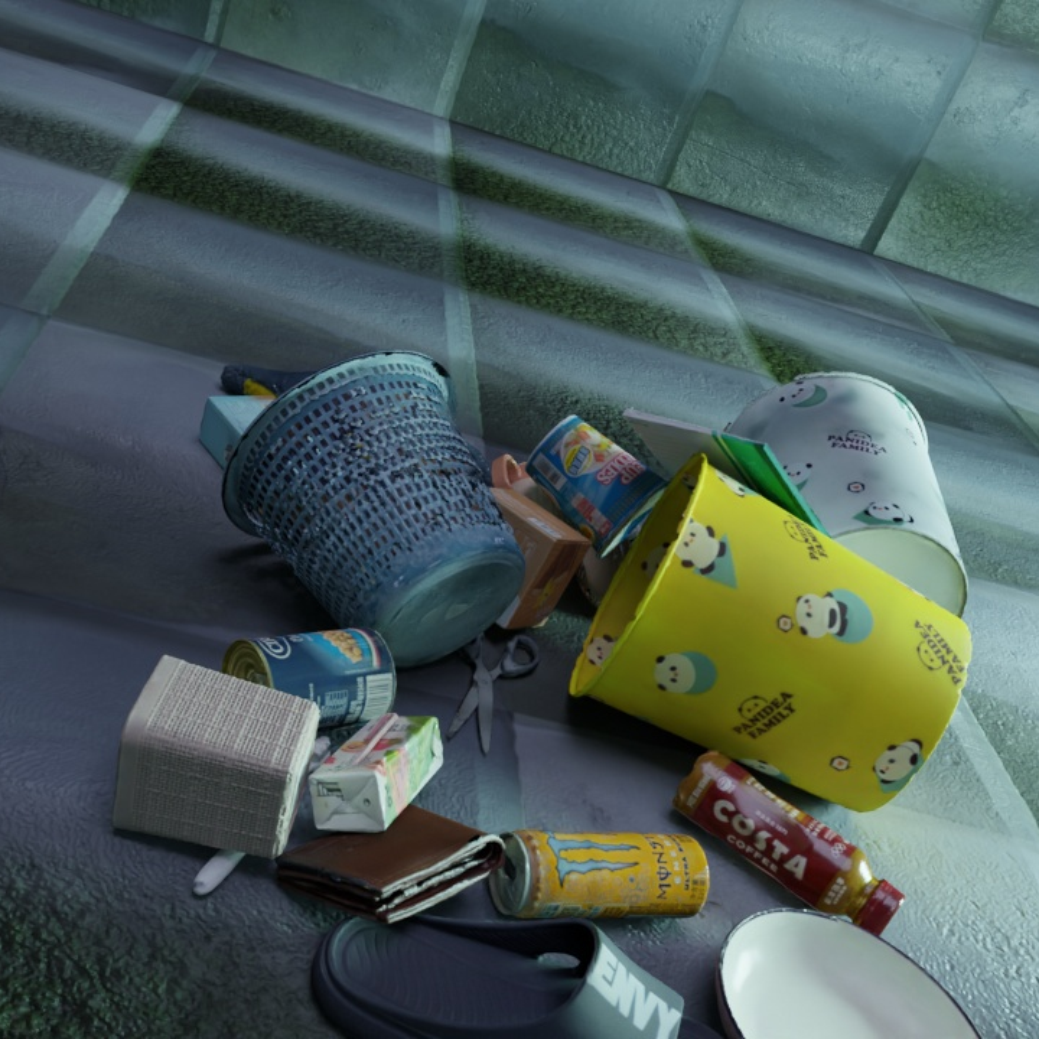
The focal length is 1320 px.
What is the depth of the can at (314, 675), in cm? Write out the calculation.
Edges: (221, 671), (390, 655)
True span ≈ 12.6 cm
Apparent span = √((390 - 221)² + (671 - 655)²) = 170 px
Depth = focal length × true span / apparent span = 1320 × 12.6 / 170 = 97.8 cm
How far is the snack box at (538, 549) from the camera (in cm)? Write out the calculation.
Edges: (512, 490), (512, 630)
True span ≈ 12.6 cm
Apparent span = 630 - 490 = 140 px
Depth = focal length × true span / apparent span = 1320 × 12.6 / 140 = 118.8 cm
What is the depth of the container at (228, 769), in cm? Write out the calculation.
Edges: (121, 737), (301, 784)
True span ≈ 12.1 cm
Apparent span = √((301 - 121)² + (784 - 737)²) = 186 px
Depth = focal length × true span / apparent span = 1320 × 12.1 / 186 = 85.9 cm
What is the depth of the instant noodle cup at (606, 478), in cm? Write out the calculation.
Edges: (535, 446), (642, 523)
True span ≈ 12.1 cm
Apparent span = √((642 - 535)² + (523 - 446)²) = 132 px
Depth = focal length × true span / apparent span = 1320 × 12.1 / 132 = 121.0 cm
